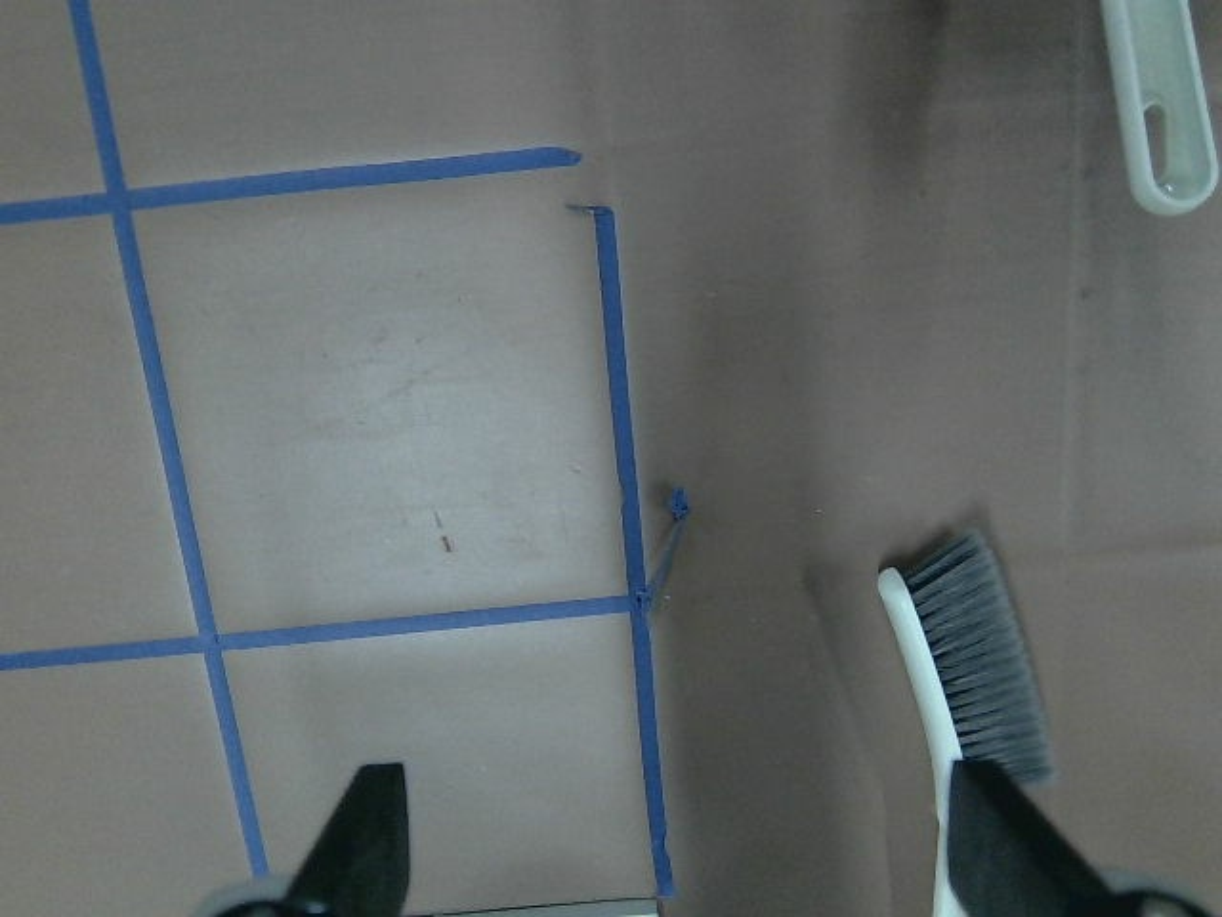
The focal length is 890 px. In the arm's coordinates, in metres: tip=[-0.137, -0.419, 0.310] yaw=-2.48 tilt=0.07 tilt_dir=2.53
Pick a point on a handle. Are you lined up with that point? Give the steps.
Handle: pixel (1152, 46)
Going straight down, the gripper lands at: (630, 459)
Gap right in the image: about 0.226 m
Gap up in the image: about 0.188 m
Image right, in the arm's axes = (cos(yaw), sin(yaw)) = (cos(-2.48), sin(-2.48)) = (-0.789, -0.614)
Image up, in the arm's axes = (-sin(yaw), cos(yaw)) = (0.614, -0.789)
Move = gap right * image right + gap up * image up = 0.226 * (-0.789, -0.614) + 0.188 * (0.614, -0.789) = (-0.063, -0.287) m
Target = tip + move = (-0.137, -0.419) + (-0.063, -0.287) = (-0.200, -0.706) m
Distance to move = sqrt((-0.063)^2 + (-0.287)^2) = 0.294 m
Lined up (within 0.02 m)? 0.294 >= 0.02, so no
